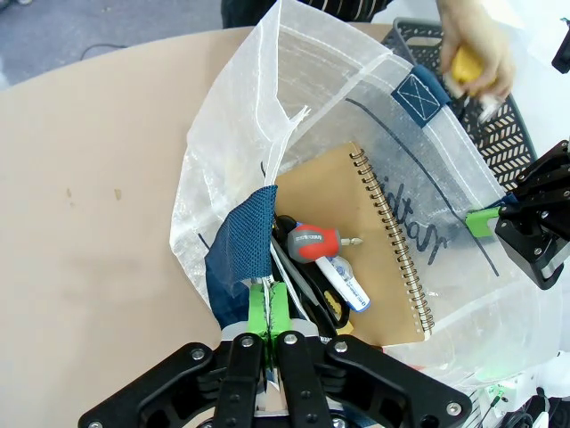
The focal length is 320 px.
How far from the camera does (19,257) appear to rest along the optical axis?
0.27 m

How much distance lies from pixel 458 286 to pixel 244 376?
186 millimetres

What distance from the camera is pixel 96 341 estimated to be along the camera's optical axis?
0.939ft

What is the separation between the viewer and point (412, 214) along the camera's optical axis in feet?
0.68

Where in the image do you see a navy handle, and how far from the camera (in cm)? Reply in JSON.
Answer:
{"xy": [242, 251], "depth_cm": 13.5}

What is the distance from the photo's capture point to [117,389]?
284 mm

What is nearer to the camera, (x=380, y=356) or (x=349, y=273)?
(x=380, y=356)

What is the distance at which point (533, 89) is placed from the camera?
0.78 m

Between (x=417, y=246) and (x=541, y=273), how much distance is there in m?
0.10

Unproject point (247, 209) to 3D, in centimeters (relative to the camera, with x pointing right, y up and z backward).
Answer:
(-1.8, 0.9, -13.2)

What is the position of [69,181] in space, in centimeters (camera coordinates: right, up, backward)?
(-24.9, 5.5, -29.8)

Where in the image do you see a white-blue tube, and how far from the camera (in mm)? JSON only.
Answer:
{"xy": [346, 283], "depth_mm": 227}

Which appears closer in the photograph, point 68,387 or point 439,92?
point 439,92

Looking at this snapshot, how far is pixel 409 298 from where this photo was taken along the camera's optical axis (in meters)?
0.22

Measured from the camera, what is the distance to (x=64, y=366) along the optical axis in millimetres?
267

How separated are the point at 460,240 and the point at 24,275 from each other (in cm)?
41.5

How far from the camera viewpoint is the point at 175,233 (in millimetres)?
320

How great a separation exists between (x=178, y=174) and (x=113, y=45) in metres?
1.41

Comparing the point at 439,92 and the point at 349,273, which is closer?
the point at 439,92
